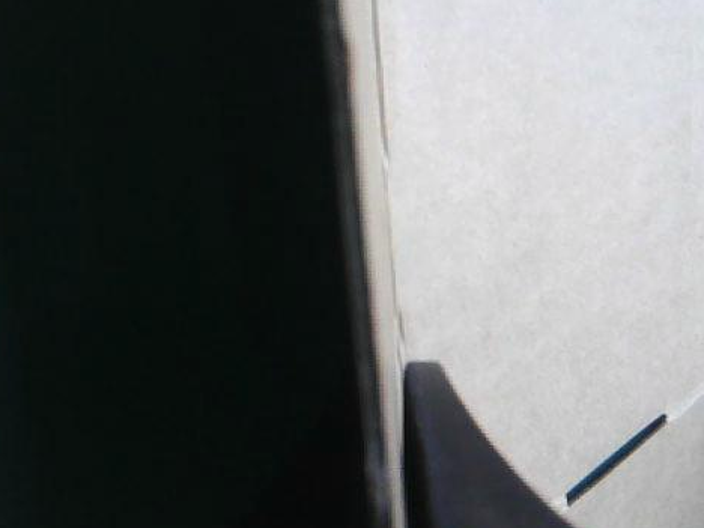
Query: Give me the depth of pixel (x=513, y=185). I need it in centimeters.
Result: 18.2
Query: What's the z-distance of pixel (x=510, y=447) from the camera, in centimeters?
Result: 19.9
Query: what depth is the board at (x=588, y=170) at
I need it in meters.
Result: 0.202
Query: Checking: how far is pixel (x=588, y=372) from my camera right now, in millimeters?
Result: 219
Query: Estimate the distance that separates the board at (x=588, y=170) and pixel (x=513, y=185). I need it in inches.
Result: 1.3
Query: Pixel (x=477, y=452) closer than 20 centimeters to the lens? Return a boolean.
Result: true
